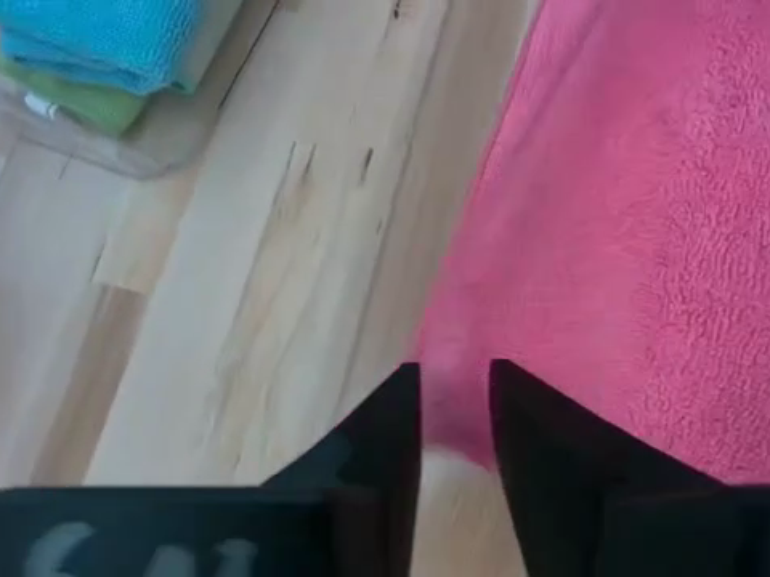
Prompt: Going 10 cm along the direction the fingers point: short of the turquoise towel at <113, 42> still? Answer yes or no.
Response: yes

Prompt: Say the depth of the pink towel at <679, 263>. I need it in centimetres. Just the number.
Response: 16.3

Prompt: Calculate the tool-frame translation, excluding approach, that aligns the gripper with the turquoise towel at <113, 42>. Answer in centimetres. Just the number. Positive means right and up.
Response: -12.8, +8.0

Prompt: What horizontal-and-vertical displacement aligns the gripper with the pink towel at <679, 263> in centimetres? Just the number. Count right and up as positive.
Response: +7.7, +0.9

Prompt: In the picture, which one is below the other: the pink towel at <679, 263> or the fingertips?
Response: the fingertips

